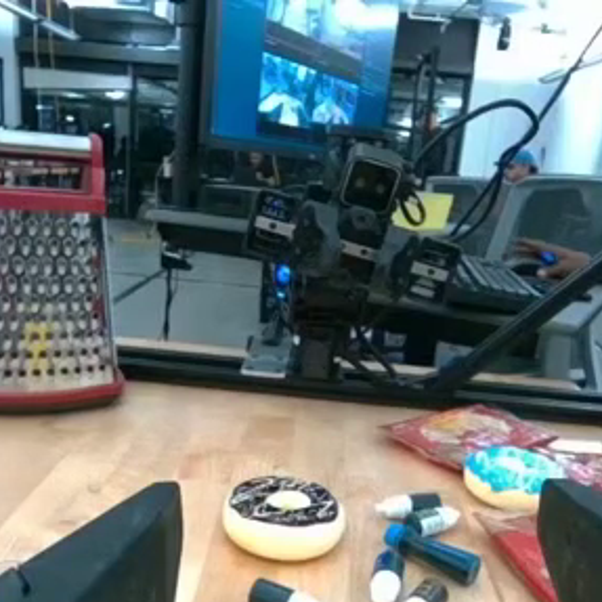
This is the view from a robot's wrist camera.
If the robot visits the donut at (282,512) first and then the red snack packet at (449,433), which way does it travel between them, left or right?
Right.
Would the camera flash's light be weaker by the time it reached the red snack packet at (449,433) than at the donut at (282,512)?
Yes.
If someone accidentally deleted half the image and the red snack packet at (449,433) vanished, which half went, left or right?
Right.
